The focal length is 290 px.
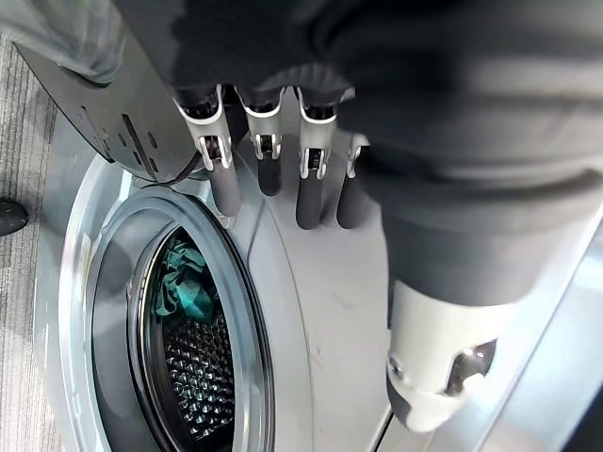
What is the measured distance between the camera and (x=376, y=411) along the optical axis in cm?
15.2

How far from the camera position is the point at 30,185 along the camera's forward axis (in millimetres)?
515

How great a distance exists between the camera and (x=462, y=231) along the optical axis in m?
0.061

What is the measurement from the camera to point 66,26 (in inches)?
6.29

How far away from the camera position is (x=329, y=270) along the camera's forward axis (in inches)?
6.87

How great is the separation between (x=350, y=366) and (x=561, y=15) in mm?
160

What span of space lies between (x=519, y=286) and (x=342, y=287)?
107 mm

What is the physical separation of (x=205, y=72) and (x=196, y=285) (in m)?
0.419

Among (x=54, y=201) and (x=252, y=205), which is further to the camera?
(x=54, y=201)

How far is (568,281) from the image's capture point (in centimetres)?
11.1

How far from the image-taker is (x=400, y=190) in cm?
6.3

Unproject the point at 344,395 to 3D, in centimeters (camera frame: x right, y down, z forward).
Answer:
(2.1, 8.6, 16.4)

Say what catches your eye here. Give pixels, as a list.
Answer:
- open drum (189, 378)
- teal cloth (184, 287)

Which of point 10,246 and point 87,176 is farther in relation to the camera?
point 10,246

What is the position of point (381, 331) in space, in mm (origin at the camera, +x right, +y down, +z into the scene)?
(38, 47, 153)

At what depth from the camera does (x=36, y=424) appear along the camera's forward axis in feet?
2.210

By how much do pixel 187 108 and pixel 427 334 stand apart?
0.112m

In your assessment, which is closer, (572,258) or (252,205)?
(572,258)
